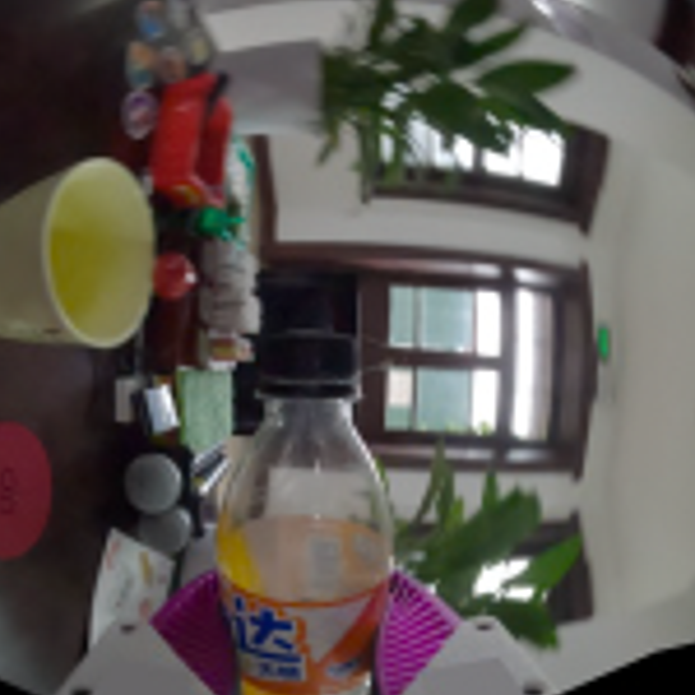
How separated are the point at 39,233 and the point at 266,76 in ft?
1.501

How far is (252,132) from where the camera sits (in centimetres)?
52.7

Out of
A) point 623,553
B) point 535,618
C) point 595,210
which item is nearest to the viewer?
point 535,618

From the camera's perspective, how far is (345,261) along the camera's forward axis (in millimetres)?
3378

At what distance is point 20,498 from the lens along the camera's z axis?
180 mm

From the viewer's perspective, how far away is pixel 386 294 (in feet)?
11.980

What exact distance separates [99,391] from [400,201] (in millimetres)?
3381

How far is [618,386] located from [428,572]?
11.762 feet

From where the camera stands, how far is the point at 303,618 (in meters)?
0.085

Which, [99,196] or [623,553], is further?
[623,553]

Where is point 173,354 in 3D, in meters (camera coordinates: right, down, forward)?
(-0.168, 0.004, 0.369)

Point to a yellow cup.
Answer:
(53, 247)

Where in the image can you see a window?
(456, 335)

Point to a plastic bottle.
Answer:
[298, 581]

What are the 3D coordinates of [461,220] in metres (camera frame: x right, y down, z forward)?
(0.997, -1.119, 3.305)

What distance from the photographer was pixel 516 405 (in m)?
3.552

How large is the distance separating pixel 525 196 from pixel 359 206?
4.975ft

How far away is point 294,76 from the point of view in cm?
43.9

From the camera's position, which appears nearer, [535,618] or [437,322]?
[535,618]

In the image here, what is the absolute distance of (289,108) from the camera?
1.543 feet
